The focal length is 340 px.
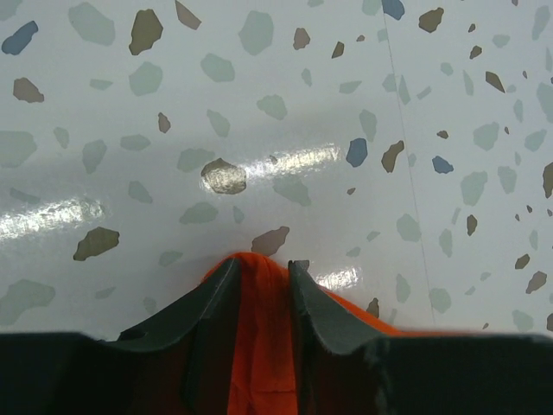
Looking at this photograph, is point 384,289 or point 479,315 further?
point 479,315

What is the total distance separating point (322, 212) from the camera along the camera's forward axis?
0.174 metres

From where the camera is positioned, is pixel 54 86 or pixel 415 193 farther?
pixel 415 193

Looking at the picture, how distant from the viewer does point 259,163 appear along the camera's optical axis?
0.531 feet

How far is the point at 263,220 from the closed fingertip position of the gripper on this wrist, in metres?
0.025

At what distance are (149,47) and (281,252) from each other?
4.35 inches

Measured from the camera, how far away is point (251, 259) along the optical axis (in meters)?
0.157

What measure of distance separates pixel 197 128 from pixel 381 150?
0.097 metres

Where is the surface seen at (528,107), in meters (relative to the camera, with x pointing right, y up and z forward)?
(0.159, 0.066, 0.214)

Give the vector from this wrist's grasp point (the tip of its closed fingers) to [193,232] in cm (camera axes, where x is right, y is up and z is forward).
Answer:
(-3.3, 1.4, 0.6)

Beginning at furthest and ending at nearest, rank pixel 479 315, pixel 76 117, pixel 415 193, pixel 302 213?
pixel 479 315 → pixel 415 193 → pixel 302 213 → pixel 76 117

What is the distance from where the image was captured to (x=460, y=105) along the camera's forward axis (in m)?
0.198

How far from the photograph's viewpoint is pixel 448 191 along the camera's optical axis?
0.198m

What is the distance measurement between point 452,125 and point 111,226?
0.622 ft

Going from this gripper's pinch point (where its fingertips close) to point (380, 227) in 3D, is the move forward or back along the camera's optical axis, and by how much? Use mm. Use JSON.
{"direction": "forward", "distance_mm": 37}

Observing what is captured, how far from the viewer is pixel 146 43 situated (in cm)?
14.3

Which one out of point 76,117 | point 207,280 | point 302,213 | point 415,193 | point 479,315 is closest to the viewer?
point 207,280

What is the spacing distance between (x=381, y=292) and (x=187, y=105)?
14.0cm

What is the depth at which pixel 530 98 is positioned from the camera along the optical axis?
215 mm

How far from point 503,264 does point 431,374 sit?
0.741 ft

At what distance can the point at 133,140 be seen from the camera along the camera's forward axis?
144mm

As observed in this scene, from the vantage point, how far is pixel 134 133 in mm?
144

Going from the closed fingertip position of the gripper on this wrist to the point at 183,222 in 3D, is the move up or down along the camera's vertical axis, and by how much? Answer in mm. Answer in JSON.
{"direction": "up", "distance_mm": 19}

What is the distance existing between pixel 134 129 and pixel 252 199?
0.198 feet

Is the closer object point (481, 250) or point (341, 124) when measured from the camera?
point (341, 124)

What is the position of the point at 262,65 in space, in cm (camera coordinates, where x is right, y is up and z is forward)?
(-0.9, 6.9, 16.0)

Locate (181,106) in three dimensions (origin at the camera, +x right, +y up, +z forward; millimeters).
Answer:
(-45, 46, 149)
